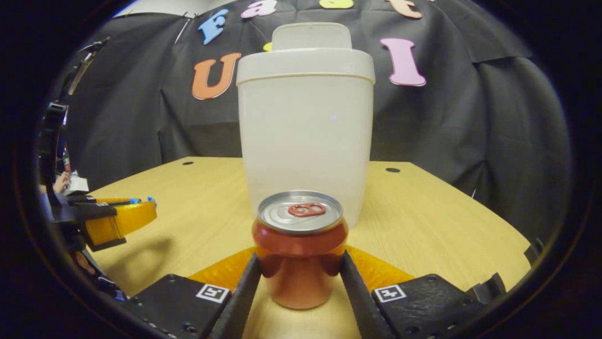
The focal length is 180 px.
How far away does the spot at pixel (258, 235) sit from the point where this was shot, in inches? About 3.9 inches
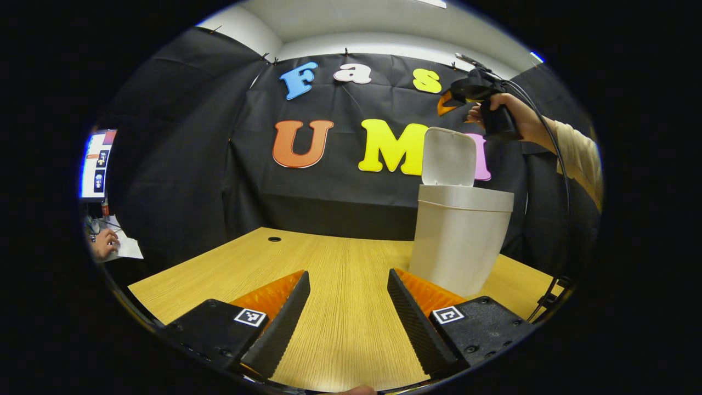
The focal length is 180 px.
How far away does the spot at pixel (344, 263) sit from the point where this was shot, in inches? About 19.2 inches
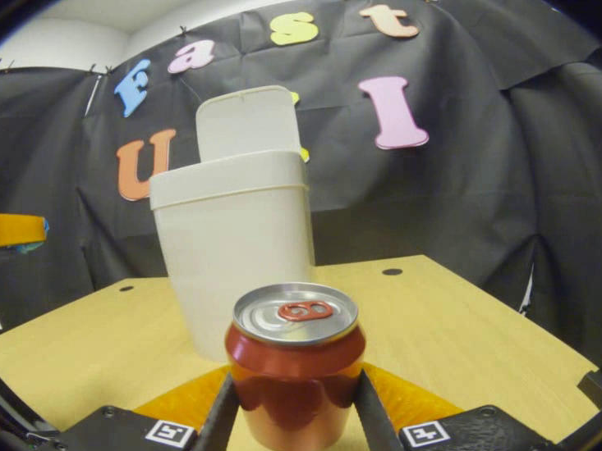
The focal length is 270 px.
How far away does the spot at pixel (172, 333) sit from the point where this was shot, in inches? About 16.0 inches
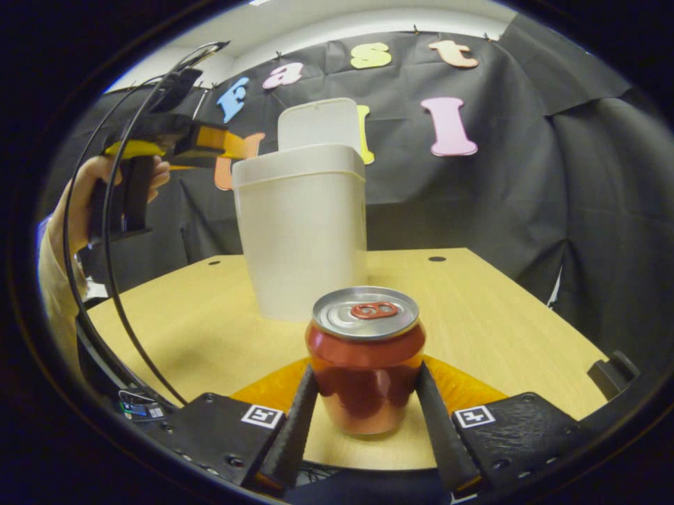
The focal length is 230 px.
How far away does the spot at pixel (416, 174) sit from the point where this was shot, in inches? About 27.3 inches
